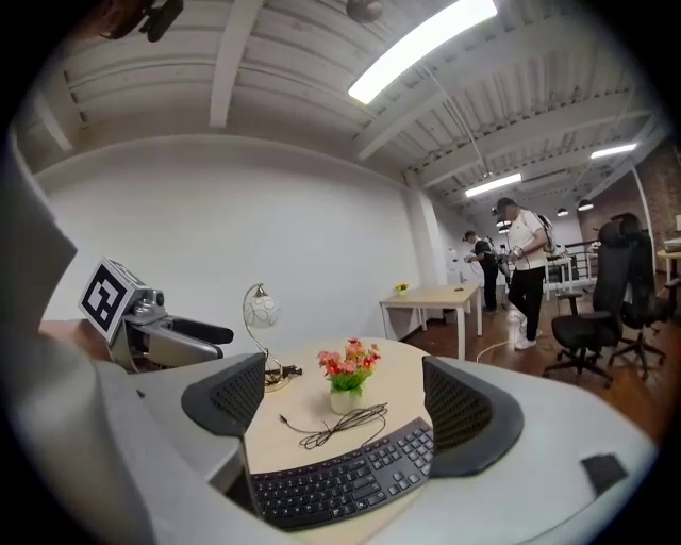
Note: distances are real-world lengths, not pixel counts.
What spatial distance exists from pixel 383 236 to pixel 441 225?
86.03 inches

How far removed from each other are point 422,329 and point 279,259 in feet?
8.23

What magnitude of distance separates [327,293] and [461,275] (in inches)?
116.80

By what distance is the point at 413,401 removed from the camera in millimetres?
351

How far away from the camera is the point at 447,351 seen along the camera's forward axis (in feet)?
5.58

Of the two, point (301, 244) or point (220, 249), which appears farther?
point (301, 244)

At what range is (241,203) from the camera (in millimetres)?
1153

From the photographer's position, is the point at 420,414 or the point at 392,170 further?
the point at 392,170

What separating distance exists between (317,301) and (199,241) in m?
1.12

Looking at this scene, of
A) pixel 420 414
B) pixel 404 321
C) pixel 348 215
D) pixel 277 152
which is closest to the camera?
pixel 420 414

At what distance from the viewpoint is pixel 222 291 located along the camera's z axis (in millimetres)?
1046

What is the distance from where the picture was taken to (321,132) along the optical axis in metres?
1.57

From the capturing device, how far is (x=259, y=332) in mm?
1173

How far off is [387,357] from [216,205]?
1.56 m

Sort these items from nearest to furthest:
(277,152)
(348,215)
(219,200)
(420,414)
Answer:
(420,414), (219,200), (277,152), (348,215)

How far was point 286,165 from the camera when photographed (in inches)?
55.32

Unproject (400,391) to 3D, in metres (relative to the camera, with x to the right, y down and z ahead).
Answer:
(0.178, 0.349, 0.409)

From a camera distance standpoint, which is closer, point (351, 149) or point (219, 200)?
point (219, 200)

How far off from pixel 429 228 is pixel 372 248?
1296 mm

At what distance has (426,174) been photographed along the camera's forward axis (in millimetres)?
2532

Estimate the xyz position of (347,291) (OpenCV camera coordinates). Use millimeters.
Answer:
(62, 167, 1720)

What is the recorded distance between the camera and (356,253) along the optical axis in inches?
72.56

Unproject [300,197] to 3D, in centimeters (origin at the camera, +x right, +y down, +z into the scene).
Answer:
(-40.8, -77.8, 148.0)
